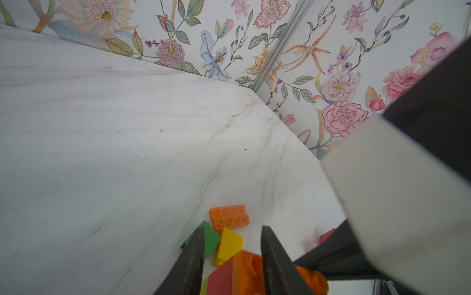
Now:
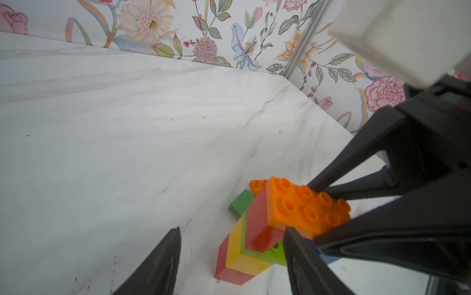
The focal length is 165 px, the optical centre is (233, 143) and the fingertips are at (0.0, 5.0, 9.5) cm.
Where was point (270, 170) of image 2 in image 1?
[234, 192]
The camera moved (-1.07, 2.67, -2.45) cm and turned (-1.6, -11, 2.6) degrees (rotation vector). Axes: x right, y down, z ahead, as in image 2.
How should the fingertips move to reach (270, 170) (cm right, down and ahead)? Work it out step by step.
Match in image 1: (234, 192)
Lens distortion: small
With the camera's turn undone = (234, 192) rotated by (1.6, 11, -2.6) degrees = (268, 187)
Parallax in y = 187 − 170 = 17 px
Pixels from centre = 187 − 143 = 44 px
Depth = (focal length × move down − pixels from centre × move ahead) ÷ parallax = (165 × 2.67 − 44 × (-2.45)) ÷ 17 = (440.55 − (-107.8)) ÷ 17 = 548.35 ÷ 17 = 32.3 cm
Right of the camera ≈ 7.3 cm
Down from the camera ≈ 4.8 cm
From the fingertips = (right, down, depth) − fingertips = (7.3, 4.8, 32.3) − (0.0, 5.0, 9.5) = (7.3, -0.2, 22.8) cm
Would the fingertips close on that exact spot? no
